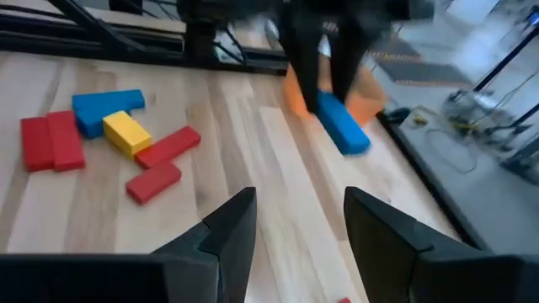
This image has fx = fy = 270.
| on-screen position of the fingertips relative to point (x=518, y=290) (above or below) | above |
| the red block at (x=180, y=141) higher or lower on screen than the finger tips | higher |
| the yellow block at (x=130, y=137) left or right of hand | left |
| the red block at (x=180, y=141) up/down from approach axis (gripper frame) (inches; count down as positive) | 2.5 |
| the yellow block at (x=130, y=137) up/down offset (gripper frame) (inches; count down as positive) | 1.8 |
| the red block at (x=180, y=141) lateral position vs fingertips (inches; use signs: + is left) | 5.5 |
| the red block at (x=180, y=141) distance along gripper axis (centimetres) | 26.5 |
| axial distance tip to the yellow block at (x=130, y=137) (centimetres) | 23.0 |
